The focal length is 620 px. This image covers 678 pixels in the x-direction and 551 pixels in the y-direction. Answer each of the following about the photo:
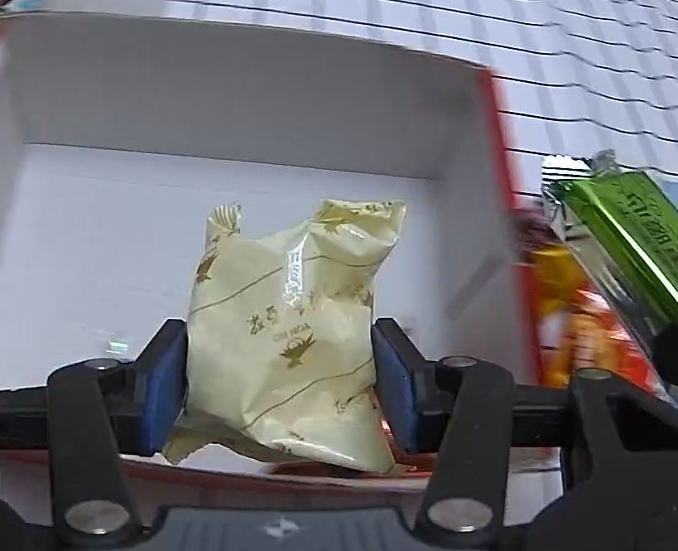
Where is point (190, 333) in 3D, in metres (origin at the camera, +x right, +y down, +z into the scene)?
(-0.032, 0.013, 0.133)

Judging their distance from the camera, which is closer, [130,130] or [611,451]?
[611,451]

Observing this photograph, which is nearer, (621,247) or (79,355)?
(621,247)

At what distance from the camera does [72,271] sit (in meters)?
0.334

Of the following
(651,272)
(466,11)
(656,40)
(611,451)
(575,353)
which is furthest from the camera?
(656,40)

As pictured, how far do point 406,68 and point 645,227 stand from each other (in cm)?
17.9

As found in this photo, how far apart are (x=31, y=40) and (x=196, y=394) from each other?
25.9cm

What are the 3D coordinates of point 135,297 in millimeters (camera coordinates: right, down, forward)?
(-113, 14, 335)

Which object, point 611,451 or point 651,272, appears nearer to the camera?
point 611,451

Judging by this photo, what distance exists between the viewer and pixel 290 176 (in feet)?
1.280

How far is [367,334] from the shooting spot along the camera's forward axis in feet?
0.452

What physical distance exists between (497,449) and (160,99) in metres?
0.312

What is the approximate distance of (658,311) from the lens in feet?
0.567

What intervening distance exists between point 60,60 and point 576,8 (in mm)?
489

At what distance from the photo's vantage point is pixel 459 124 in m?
0.359

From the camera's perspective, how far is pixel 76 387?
9.1 centimetres

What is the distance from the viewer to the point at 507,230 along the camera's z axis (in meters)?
0.284

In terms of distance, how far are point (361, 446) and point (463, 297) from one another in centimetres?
22.0

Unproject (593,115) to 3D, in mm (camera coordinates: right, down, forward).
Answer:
(216, -126, 477)

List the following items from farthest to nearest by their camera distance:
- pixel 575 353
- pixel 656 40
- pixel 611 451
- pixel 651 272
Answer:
pixel 656 40, pixel 575 353, pixel 651 272, pixel 611 451

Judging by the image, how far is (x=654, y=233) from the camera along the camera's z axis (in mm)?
183

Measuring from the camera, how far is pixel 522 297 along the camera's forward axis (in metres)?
0.265

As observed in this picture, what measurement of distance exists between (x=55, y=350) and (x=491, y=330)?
22.8cm
